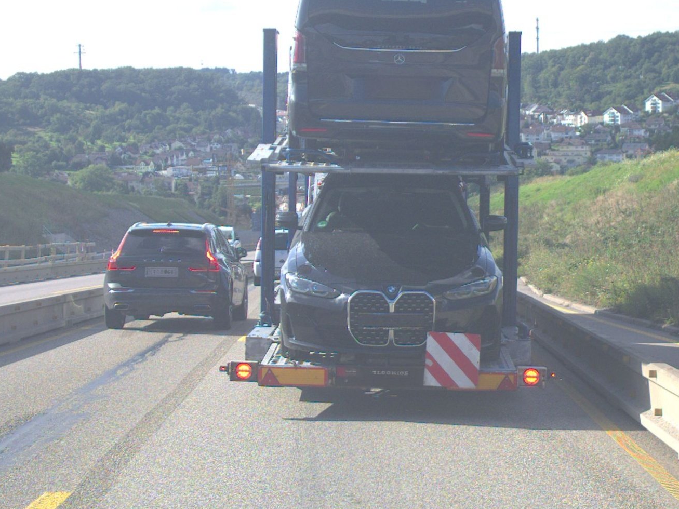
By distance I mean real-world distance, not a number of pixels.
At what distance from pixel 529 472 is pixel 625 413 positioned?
3.70 m

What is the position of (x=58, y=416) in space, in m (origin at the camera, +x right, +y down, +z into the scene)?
(-2.27, 1.30, 14.37)

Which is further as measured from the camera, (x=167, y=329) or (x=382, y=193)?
(x=167, y=329)

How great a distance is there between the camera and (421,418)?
46.9 ft

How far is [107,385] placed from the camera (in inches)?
670

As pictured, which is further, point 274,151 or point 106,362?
point 106,362

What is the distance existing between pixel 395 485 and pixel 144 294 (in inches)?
617

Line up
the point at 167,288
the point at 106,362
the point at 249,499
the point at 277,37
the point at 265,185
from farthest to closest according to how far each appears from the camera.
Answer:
the point at 167,288
the point at 106,362
the point at 277,37
the point at 265,185
the point at 249,499

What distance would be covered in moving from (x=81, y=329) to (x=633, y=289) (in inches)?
447

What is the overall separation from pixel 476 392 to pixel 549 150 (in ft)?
8.20

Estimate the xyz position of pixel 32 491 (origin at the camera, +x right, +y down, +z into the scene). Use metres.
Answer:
(-1.77, 1.36, 10.31)

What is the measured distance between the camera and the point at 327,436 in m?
13.1

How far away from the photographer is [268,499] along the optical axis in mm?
10136

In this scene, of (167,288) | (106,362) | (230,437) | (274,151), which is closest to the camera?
(230,437)

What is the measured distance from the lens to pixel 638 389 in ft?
49.8

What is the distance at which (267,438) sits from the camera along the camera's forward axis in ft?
42.8

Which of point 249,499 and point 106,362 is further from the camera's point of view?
point 106,362

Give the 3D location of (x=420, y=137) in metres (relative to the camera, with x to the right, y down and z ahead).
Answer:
(0.66, -0.95, 14.55)

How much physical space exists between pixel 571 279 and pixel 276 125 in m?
28.8

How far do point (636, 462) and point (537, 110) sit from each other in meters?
6.23

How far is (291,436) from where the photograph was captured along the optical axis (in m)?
13.2

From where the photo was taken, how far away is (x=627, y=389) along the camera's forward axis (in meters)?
15.6

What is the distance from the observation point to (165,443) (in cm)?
1265
